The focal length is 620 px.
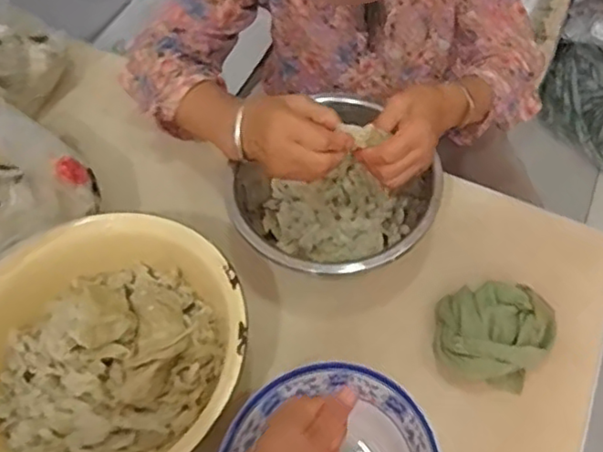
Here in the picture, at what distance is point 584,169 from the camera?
63.59 inches

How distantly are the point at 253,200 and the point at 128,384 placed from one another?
0.245 metres

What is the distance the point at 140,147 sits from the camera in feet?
2.714

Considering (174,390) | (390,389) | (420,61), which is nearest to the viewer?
(390,389)

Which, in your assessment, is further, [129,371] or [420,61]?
[420,61]

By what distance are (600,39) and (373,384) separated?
154.6 cm

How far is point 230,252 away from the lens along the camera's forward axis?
775 mm

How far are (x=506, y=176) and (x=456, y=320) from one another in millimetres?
466

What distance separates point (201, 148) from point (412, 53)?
356 mm

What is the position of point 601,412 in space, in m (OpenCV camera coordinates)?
(0.757, 0.470, 1.527)

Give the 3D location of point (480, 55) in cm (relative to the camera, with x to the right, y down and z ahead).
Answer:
(25.5, -24.3, 83.9)

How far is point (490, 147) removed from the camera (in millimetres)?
1018

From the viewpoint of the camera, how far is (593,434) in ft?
5.027

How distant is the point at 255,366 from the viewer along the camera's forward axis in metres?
0.722

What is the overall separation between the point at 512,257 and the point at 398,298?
144 millimetres

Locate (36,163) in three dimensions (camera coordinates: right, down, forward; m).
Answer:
(-0.304, -0.077, 0.776)

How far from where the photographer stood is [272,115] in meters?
0.624

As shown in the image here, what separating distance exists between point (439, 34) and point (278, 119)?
1.291 feet

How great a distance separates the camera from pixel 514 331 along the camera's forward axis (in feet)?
2.085

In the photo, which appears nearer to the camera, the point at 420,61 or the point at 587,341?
the point at 587,341

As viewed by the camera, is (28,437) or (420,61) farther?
(420,61)

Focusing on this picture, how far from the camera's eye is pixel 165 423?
2.172ft

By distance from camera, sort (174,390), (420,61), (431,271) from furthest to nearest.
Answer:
(420,61) → (431,271) → (174,390)
